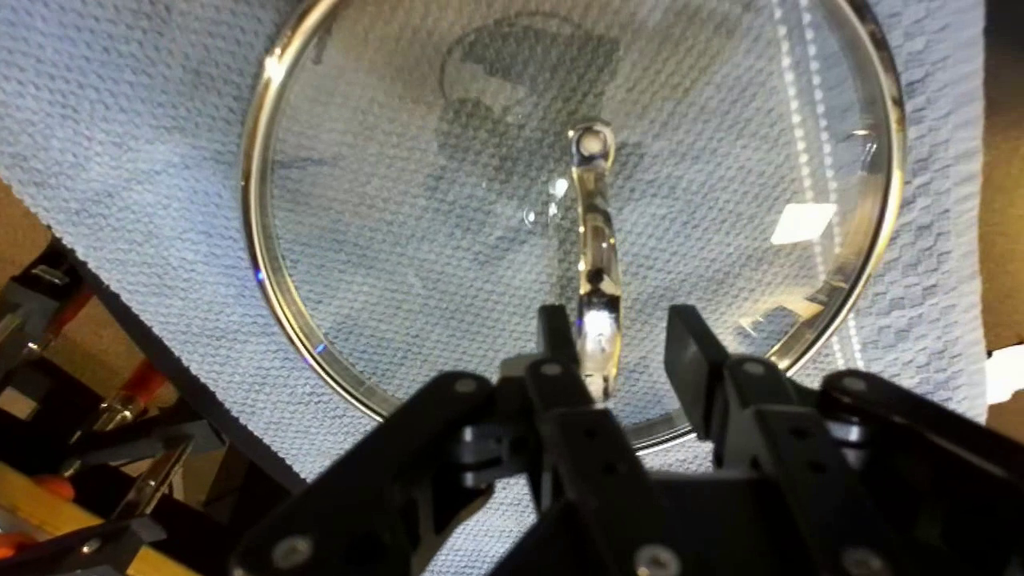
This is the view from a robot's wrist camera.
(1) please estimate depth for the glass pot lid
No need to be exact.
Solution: 22 cm
